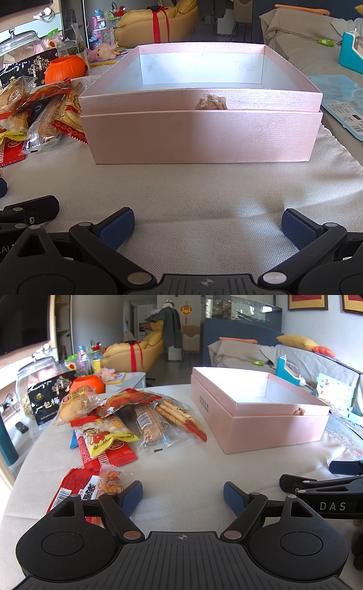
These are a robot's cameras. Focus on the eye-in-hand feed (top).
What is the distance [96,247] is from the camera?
0.071m

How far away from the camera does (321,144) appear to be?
20.0 cm

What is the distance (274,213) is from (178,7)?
2009mm

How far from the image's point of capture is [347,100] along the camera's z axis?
0.490 metres

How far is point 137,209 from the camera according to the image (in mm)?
160

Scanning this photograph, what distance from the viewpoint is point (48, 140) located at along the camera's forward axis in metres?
0.223

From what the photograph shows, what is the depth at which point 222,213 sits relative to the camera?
15.2cm

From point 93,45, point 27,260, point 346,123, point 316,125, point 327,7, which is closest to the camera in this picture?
point 27,260

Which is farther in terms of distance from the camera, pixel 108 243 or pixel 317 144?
pixel 317 144

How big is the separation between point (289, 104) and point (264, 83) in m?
0.191

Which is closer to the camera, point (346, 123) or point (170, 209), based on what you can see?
point (170, 209)

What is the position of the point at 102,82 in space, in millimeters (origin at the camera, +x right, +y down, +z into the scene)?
(-73, -60, 197)

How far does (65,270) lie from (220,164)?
15.6cm

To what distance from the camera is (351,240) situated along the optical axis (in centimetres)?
6.6

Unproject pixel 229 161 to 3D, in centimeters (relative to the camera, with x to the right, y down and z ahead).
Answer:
(4.0, 1.2, 19.0)

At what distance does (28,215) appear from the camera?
11.5cm

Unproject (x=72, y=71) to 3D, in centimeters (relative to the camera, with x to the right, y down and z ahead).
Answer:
(-33.8, -23.4, 62.1)

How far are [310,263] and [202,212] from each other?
0.102 metres

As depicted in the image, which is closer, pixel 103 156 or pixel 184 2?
pixel 103 156

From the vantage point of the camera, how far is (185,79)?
13.33 inches

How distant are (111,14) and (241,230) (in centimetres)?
393.9

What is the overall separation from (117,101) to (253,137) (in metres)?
0.110

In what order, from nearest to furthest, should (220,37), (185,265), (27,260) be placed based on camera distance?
(27,260) → (185,265) → (220,37)
